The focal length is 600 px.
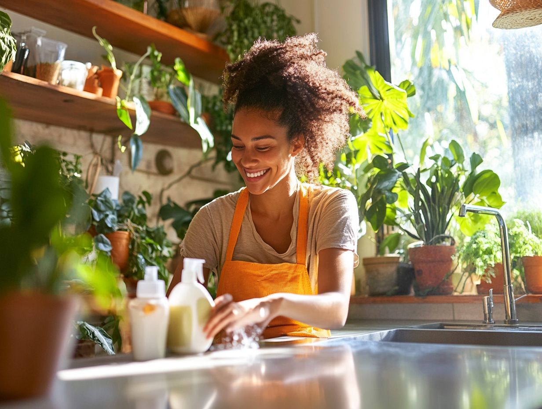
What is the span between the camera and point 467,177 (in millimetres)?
2525

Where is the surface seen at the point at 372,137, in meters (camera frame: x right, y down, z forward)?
(0.47, -0.31, 2.77)

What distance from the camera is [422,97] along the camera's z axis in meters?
2.99

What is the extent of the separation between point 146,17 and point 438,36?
1.43 meters

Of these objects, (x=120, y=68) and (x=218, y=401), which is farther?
(x=120, y=68)

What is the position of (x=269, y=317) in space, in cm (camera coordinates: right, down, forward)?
(0, 22, 116)

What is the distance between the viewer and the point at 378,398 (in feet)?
2.32

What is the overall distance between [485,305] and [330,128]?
2.68 feet

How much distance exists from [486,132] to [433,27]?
0.63 m

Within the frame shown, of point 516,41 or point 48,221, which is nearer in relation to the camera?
point 48,221

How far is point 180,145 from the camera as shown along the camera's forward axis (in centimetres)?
341

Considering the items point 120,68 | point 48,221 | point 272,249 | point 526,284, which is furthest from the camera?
point 120,68

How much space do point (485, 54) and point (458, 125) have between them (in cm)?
35

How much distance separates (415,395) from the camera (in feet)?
2.37

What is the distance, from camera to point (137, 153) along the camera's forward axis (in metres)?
2.85

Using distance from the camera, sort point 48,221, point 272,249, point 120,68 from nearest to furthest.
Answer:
point 48,221 → point 272,249 → point 120,68

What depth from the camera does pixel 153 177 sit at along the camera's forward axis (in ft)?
10.7

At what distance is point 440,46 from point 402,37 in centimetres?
22

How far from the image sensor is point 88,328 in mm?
2148

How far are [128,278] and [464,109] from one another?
1751 millimetres

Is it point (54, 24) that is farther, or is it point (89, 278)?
point (54, 24)

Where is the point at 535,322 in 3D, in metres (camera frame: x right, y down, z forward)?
(0.99, 0.44, 2.24)

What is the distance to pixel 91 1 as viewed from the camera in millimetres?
2584
